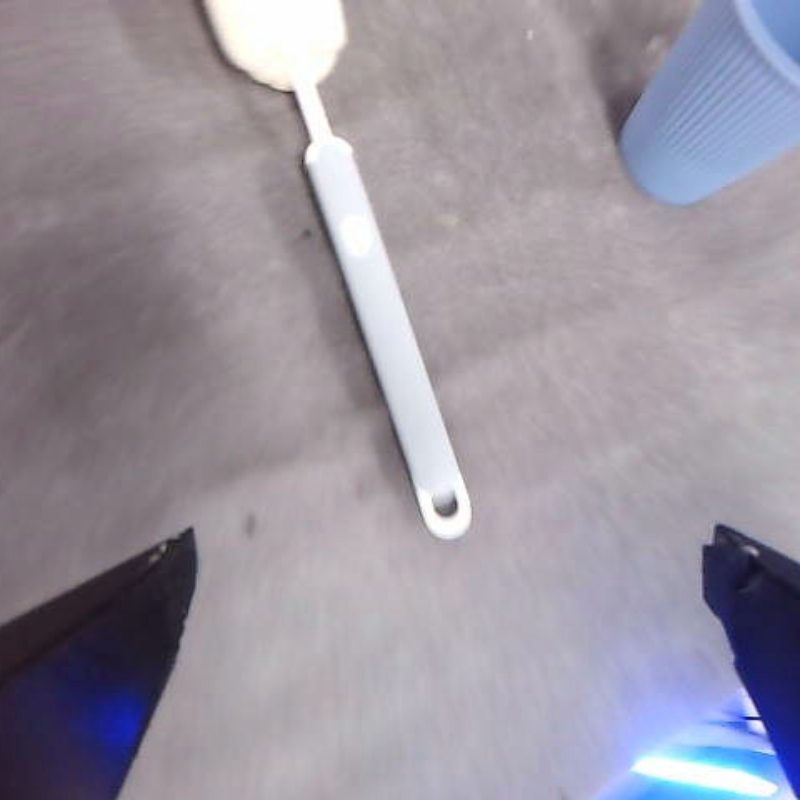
**Question:** Gripper vs the brush handle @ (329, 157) in the camera picture: move up or move down to point straight at it?
**Answer:** Direction: up.

**Question:** How far does the hand need to go straight ahead to be even with the brush handle, in inches?
**Answer:** Still 8.3 in.

**Question:** Where does the brush handle sit, left or right, with respect to the gripper?
**Answer:** Should be left.

